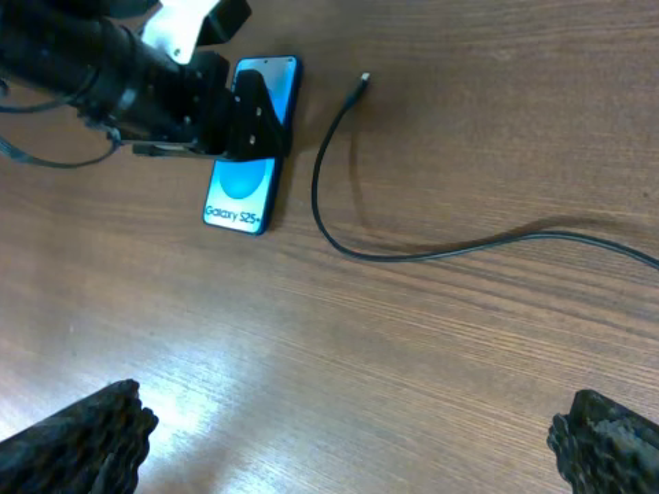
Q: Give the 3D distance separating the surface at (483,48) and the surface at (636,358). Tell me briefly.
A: About 22.5 cm, straight-line.
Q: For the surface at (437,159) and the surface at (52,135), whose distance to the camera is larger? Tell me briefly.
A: The surface at (52,135), I'd say.
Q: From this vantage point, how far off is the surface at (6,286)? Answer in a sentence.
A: The camera is 62.7 cm from the surface at (6,286).
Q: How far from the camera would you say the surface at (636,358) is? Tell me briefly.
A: 24.1 cm from the camera.
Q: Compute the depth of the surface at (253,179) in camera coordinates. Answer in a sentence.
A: It's 39.3 cm away.
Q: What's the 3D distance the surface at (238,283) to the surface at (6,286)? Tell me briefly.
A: 41.8 cm
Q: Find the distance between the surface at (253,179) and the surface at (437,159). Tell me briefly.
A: 16.2 cm or so.
